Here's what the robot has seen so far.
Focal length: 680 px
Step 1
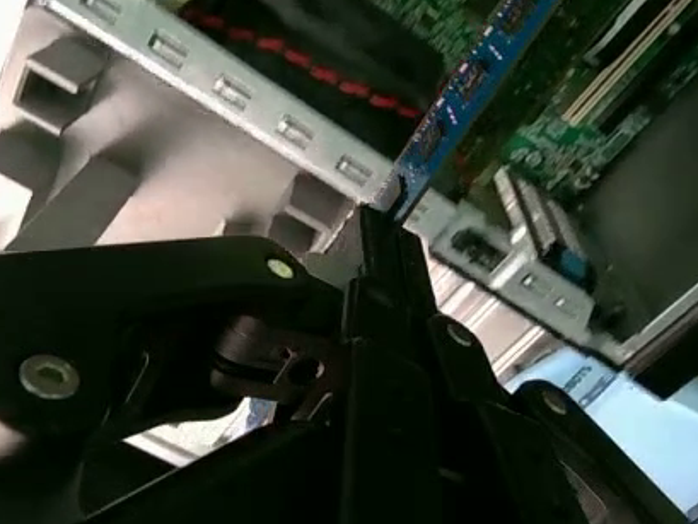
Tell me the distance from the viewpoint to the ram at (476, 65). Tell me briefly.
About 16.1 cm.
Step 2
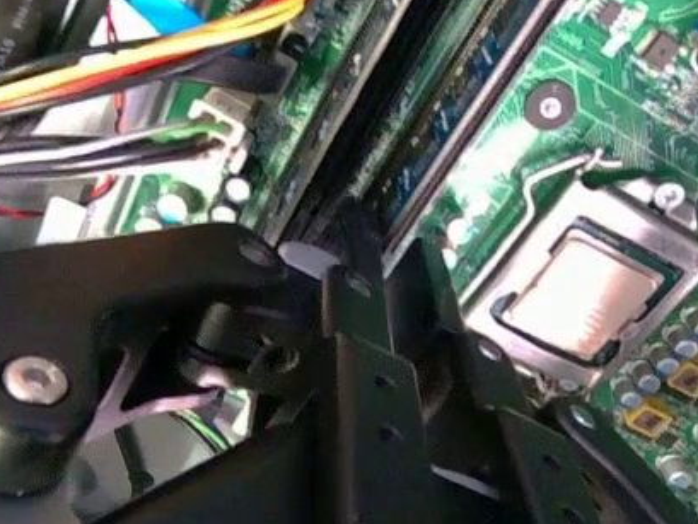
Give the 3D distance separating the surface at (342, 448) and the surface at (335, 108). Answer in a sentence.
It's about 9.0 cm.
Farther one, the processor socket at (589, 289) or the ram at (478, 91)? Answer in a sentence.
I think the processor socket.
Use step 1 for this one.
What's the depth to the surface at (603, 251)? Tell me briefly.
Roughly 33.0 cm from the viewpoint.
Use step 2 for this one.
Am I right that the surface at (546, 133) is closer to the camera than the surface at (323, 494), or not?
no
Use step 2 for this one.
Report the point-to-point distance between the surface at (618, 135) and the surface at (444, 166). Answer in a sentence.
My estimate is 4.5 cm.
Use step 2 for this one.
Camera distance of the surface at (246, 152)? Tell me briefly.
Roughly 15.2 cm from the viewpoint.
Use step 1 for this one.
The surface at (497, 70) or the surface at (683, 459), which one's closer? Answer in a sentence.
That would be the surface at (497, 70).
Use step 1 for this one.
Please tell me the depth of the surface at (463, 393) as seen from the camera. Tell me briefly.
Somewhere near 11.0 cm.
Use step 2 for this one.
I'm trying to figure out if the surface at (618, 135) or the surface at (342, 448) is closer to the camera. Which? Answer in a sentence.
The surface at (342, 448) is closer to the camera.
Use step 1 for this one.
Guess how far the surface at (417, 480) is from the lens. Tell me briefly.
Roughly 8.0 cm.
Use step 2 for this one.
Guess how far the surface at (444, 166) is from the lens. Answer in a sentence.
Its depth is about 15.6 cm.
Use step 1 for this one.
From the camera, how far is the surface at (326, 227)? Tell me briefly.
Estimated at 37.2 cm.
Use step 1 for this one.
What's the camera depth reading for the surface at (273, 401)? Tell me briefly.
Estimated at 11.4 cm.
